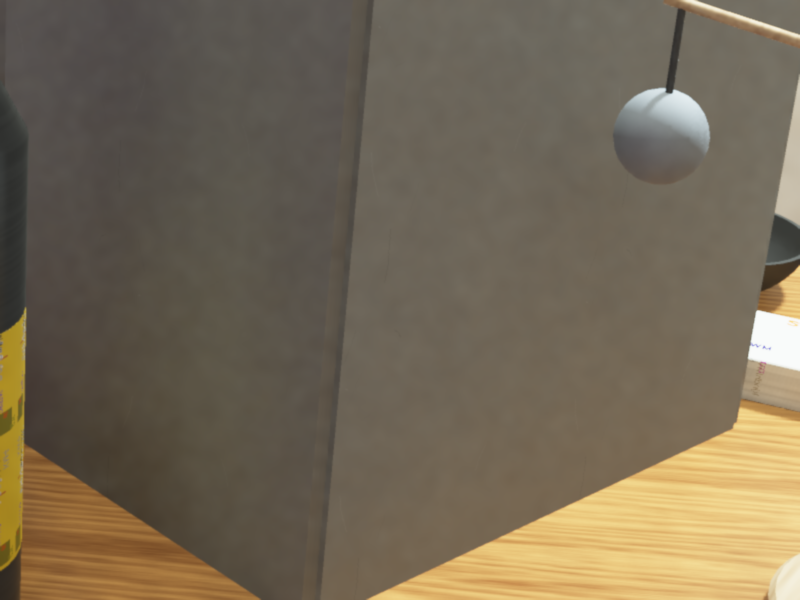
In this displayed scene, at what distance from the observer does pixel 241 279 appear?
907 millimetres

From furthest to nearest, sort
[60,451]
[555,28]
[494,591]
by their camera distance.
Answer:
[60,451], [494,591], [555,28]

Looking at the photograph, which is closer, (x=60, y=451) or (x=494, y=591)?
(x=494, y=591)

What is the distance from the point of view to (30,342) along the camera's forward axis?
1041 mm

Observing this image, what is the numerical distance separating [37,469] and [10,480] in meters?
0.176

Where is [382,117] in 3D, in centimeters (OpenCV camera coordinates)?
(-0.7, -7.6, 84.8)

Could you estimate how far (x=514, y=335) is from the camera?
972 millimetres

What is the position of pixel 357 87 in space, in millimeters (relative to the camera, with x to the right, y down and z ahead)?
(-18, -88, 835)

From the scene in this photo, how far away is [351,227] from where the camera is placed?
0.860 m

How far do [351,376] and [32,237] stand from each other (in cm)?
21.5

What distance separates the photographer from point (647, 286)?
3.418 feet

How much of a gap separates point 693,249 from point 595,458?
121 millimetres

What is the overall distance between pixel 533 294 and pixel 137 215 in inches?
7.56

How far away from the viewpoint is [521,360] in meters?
0.984

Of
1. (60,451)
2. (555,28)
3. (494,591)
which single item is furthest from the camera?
(60,451)

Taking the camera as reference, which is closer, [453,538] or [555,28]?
[555,28]

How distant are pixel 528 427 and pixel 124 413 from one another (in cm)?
20.0

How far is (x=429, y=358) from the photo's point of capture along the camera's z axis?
0.930m

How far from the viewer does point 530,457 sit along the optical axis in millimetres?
1020

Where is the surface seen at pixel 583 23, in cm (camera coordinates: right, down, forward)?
(8.4, -12.6, 92.4)

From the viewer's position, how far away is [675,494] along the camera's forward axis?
108.3 cm

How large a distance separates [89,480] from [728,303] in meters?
0.357
